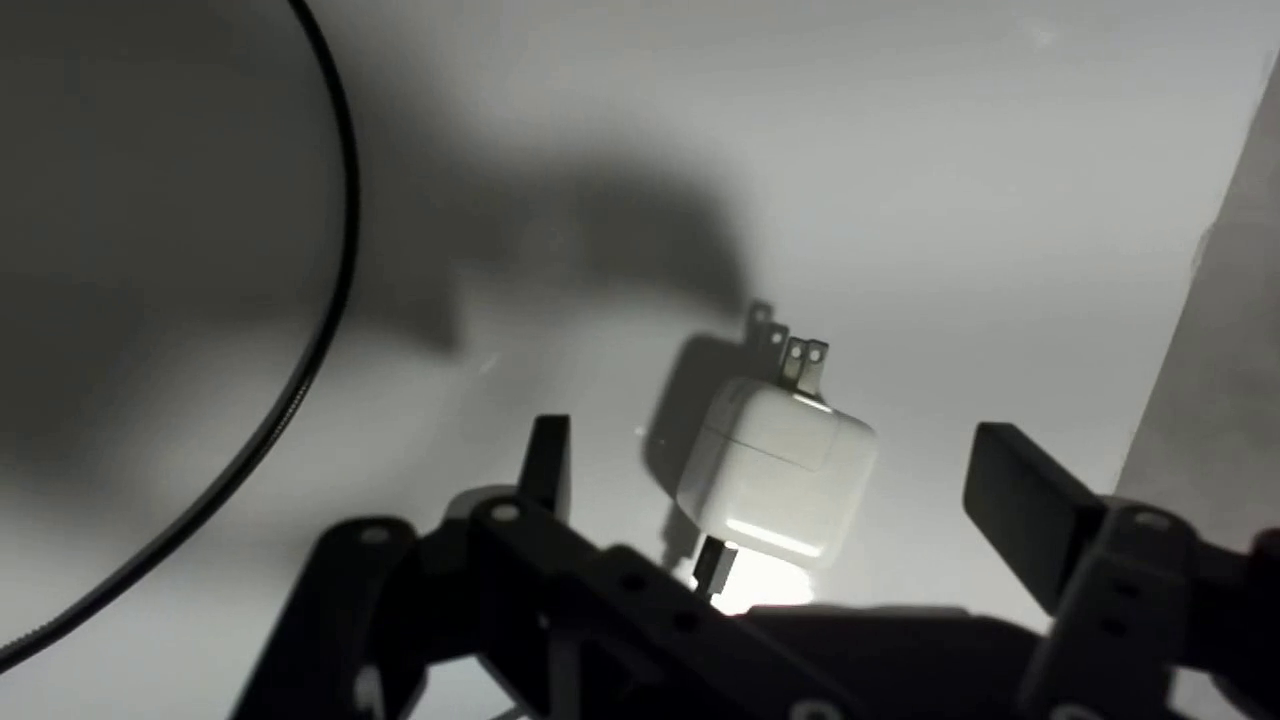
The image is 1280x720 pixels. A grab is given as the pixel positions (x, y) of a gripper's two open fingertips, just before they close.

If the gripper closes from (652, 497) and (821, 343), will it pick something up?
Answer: No

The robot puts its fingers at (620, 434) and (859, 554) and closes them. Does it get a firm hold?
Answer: Yes

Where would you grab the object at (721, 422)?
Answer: [[677, 540], [846, 389]]

